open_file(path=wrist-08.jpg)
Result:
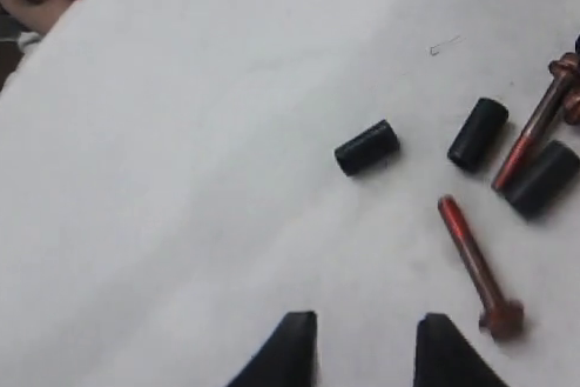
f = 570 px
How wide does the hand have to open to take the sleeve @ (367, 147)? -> roughly 1.9 centimetres
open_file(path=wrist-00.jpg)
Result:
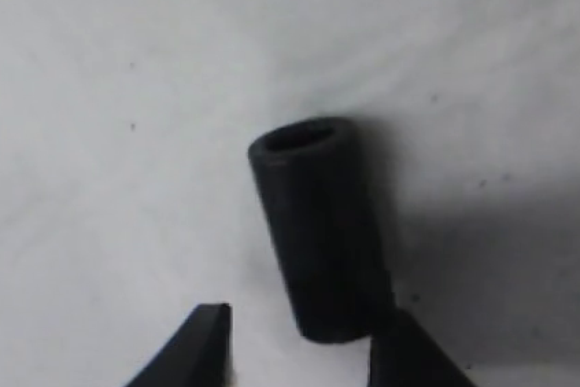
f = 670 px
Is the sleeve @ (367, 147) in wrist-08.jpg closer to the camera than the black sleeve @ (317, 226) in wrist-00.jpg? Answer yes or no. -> no
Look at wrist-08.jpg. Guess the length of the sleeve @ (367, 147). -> roughly 3.5 centimetres
